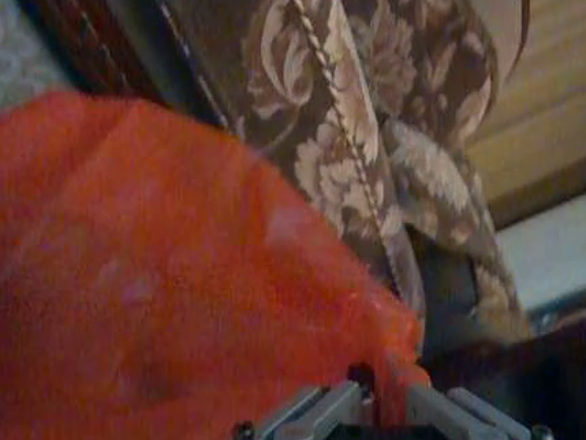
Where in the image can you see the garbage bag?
(116, 306)

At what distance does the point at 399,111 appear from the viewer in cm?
142.5

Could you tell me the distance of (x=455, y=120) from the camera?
5.043 feet

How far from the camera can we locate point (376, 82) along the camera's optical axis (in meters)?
1.33

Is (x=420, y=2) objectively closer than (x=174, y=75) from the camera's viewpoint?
No

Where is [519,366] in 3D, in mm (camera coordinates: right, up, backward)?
(319, -155, -587)

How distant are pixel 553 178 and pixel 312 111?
2.90 meters

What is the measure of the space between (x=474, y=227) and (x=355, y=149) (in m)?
0.67

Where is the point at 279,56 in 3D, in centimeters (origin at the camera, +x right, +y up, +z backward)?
(-1.7, 17.8, -65.8)

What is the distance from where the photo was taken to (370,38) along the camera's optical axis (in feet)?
4.17

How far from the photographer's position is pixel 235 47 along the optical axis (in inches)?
25.19

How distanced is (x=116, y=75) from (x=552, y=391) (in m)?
0.74

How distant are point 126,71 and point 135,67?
1.5 cm

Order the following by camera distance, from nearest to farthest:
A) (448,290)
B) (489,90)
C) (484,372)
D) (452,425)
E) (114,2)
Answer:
(452,425) < (484,372) < (114,2) < (448,290) < (489,90)

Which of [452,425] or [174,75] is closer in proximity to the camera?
[452,425]

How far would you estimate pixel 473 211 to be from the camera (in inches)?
52.35

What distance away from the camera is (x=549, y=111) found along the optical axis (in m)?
2.67

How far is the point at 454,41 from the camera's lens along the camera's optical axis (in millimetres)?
1394
